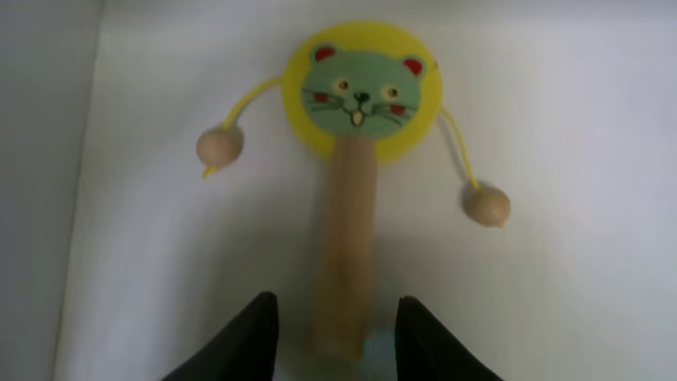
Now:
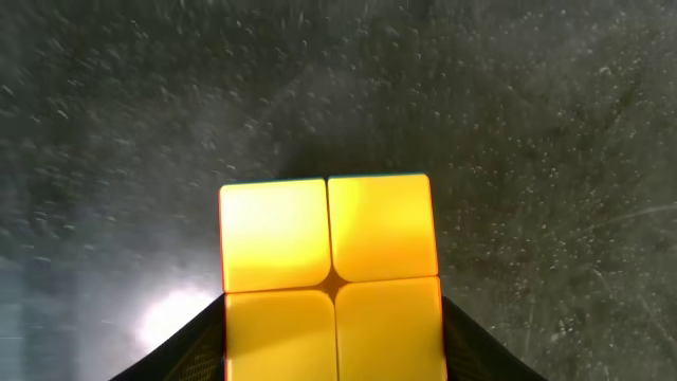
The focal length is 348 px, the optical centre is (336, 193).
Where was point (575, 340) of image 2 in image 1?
out of view
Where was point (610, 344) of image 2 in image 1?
out of view
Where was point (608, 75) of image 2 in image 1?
out of view
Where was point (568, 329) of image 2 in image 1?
out of view
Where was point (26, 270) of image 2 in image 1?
out of view
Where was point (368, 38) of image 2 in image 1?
out of view
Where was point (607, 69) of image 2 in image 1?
out of view
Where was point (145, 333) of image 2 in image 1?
out of view
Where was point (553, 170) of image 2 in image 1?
out of view
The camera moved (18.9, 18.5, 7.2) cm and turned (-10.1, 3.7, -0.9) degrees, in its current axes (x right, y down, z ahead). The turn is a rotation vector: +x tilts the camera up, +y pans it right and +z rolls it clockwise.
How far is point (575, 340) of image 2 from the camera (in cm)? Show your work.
Same point in image 1: out of view, so can't triangulate
Depth ≈ 14.5 cm
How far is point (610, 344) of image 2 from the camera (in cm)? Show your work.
Same point in image 1: out of view, so can't triangulate
Depth ≈ 14.6 cm
